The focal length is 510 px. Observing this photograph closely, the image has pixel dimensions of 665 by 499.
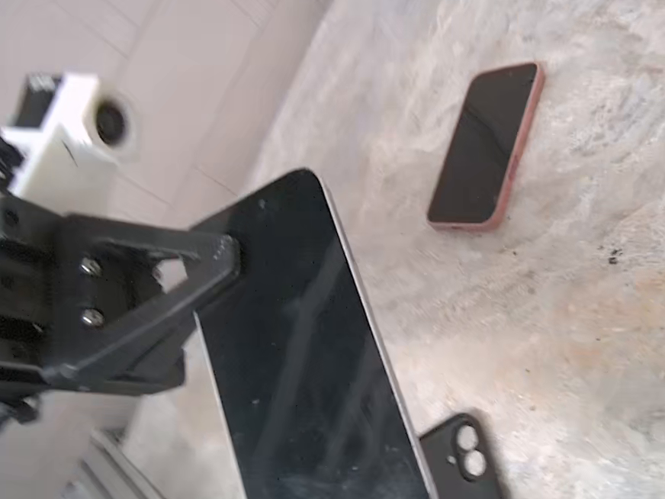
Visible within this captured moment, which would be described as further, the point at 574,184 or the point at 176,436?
the point at 176,436

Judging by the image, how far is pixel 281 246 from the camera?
218 millimetres

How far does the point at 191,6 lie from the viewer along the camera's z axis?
74.3cm

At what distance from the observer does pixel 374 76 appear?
628 millimetres

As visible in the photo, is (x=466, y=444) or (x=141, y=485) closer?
(x=466, y=444)

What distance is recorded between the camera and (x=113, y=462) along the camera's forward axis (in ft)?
2.13

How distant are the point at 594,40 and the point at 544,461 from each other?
32.5 cm

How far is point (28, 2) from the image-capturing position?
64.8 cm

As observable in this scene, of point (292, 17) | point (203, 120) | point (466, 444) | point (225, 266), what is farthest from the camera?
point (292, 17)

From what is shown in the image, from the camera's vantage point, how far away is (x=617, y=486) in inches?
10.18

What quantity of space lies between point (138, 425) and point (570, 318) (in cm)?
53.2

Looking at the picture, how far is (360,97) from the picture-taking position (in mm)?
631

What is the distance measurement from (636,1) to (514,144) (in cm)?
14.6

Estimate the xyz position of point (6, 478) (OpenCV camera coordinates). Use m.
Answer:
(-0.383, 0.260, 0.664)

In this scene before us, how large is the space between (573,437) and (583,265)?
112mm

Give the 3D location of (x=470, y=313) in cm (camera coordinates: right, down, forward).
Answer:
(10.8, 4.8, 38.5)

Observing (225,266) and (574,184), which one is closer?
(225,266)

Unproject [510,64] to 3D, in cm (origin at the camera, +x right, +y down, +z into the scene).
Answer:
(16.8, -15.9, 47.7)

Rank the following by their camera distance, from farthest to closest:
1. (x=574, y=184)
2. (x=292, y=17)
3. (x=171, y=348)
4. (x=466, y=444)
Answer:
(x=292, y=17)
(x=574, y=184)
(x=466, y=444)
(x=171, y=348)

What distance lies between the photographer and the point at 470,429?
341 millimetres

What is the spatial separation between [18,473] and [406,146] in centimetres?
59.0

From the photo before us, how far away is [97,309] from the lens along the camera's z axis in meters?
0.23

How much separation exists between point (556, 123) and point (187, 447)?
0.47 m
